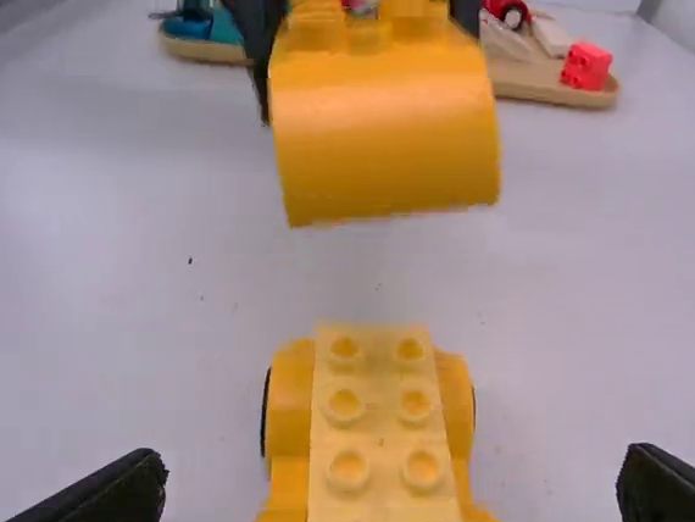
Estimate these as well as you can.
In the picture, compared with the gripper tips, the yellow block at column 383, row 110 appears higher.
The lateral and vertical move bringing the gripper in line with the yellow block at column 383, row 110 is 0.2 centimeters to the left and 6.7 centimeters up.
